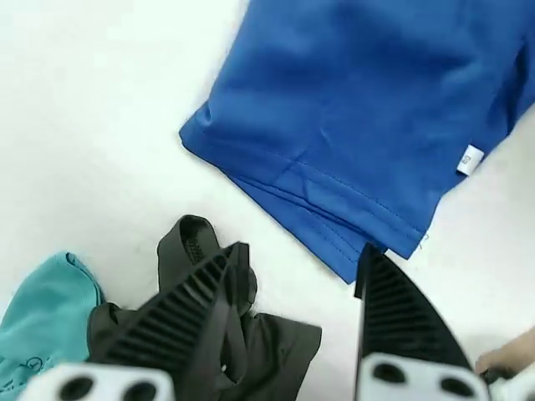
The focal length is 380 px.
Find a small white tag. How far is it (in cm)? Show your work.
Position in the image: (472, 158)
Edges: (463, 173), (477, 148)
Size in pixels = √((477 - 463)² + (173 - 148)²) = 29 px
Real size ≈ 1.5 cm
Distance from the camera = focal length · real size / size in pixels = 380 · 1.5 / 29 = 19.7 cm
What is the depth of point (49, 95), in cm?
24.8
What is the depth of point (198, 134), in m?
0.233
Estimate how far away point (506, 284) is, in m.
0.232
